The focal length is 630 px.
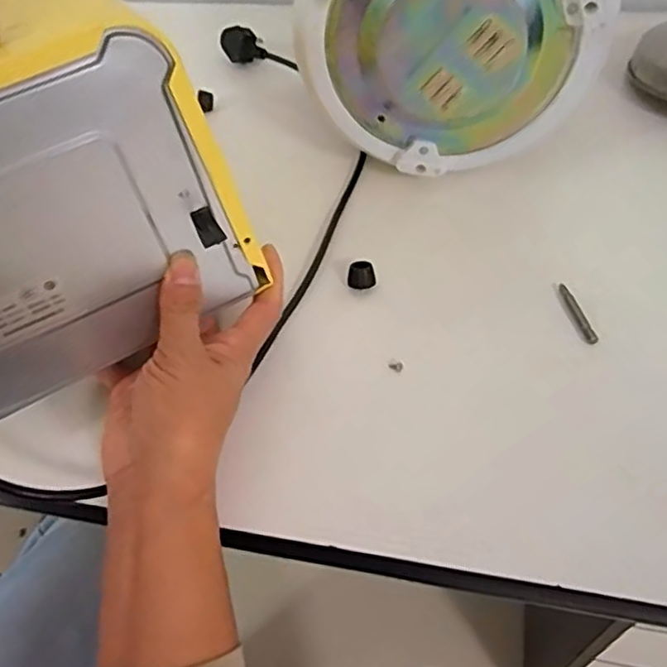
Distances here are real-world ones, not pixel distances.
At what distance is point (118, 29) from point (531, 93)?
0.915 ft

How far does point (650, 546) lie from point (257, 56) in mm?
533

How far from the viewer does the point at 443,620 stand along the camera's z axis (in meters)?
1.059

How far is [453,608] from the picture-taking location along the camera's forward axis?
106.1 centimetres

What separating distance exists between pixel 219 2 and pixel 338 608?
0.966 meters

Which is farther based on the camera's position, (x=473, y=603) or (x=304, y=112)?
(x=473, y=603)

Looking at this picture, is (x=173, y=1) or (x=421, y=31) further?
(x=173, y=1)

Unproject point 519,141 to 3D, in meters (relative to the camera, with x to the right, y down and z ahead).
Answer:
(0.141, -0.146, 0.476)

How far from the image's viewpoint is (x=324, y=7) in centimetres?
39.3

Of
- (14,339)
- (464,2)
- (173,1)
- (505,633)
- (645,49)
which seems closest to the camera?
(14,339)

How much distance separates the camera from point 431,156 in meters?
0.465

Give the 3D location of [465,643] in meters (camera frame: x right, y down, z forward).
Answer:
(0.217, 0.511, 1.030)

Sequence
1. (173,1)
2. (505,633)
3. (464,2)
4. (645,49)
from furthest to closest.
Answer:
(505,633) > (173,1) > (645,49) > (464,2)

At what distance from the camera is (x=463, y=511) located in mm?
409

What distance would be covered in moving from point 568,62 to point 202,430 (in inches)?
12.86

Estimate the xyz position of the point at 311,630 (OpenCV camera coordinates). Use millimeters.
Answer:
(-39, 524, 1105)

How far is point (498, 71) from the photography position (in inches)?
16.18

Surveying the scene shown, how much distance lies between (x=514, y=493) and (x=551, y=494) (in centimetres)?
2.3

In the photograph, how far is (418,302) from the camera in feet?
1.475

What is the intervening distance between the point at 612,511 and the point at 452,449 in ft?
0.343

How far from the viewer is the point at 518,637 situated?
3.231 ft

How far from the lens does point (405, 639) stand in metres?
1.060

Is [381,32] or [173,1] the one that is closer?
[381,32]
